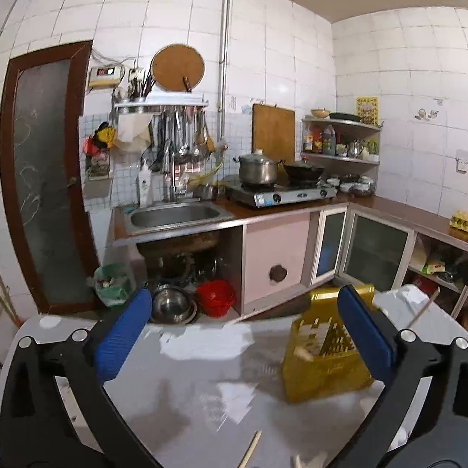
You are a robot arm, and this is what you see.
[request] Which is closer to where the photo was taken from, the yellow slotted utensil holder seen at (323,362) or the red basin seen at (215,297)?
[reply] the yellow slotted utensil holder
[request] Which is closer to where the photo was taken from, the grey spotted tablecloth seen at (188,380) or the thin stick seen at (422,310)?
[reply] the grey spotted tablecloth
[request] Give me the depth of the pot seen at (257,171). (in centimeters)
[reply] approximately 127.9 centimeters
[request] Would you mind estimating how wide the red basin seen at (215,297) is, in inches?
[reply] approximately 9.0 inches
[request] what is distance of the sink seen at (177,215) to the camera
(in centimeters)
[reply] approximately 113.7 centimeters
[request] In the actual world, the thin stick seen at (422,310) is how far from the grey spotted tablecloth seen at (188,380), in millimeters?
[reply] approximately 556 millimeters
